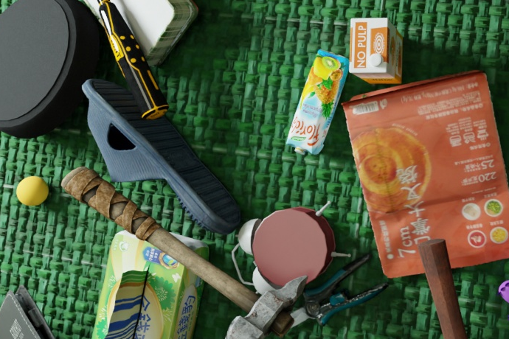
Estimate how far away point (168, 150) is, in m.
0.811
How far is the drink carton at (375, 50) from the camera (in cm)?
77.0
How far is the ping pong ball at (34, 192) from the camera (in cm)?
92.0
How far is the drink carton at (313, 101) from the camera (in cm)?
82.7
